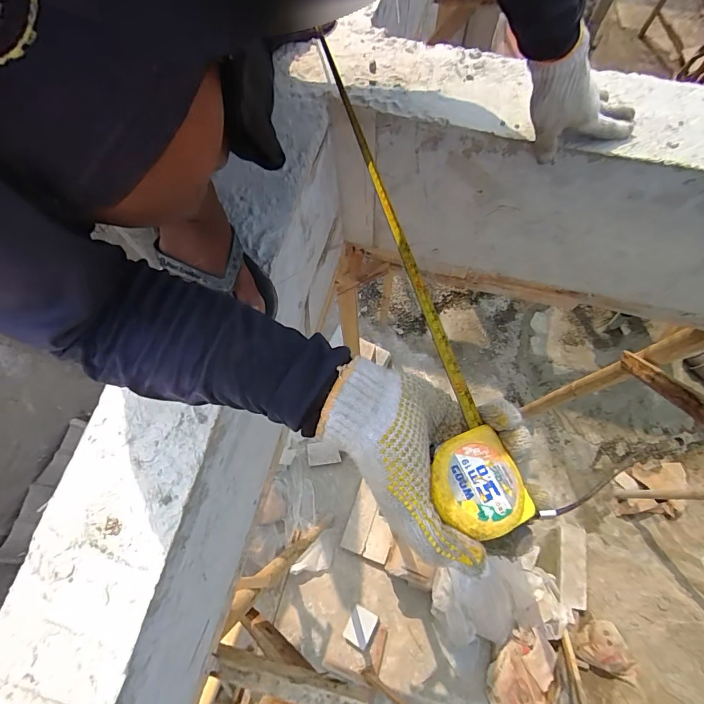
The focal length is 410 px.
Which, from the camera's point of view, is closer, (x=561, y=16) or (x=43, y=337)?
(x=43, y=337)

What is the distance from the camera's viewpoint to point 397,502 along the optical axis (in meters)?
0.25

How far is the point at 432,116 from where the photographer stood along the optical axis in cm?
57.9

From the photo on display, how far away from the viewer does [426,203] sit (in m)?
0.75

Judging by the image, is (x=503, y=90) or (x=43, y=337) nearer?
(x=43, y=337)

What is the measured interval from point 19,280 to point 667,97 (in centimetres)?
77.0

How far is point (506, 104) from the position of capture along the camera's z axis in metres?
0.59

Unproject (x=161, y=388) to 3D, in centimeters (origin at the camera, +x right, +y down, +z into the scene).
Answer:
(-13.5, 2.6, 29.0)

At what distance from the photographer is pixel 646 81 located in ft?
1.93

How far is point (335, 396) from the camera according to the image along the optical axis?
273 millimetres

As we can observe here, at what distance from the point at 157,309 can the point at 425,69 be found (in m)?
0.57

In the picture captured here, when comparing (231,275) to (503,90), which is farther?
(503,90)

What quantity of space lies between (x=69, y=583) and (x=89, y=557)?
28 millimetres

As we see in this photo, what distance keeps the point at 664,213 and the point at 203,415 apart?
2.318ft

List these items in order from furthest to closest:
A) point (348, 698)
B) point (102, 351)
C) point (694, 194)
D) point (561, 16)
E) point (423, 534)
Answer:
point (348, 698) > point (694, 194) > point (561, 16) > point (102, 351) > point (423, 534)

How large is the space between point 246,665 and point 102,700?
1.451 feet

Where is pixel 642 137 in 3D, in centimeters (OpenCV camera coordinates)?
(39.0, -28.8, 55.1)

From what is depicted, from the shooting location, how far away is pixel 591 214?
0.65 m

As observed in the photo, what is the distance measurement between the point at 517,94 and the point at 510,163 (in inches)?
4.02

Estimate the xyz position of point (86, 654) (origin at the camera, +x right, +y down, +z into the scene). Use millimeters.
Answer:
(-261, 297, 403)

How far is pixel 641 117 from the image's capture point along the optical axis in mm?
558

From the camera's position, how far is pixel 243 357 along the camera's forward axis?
10.98 inches

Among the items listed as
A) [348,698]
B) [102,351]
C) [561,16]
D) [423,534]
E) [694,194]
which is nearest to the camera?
[423,534]
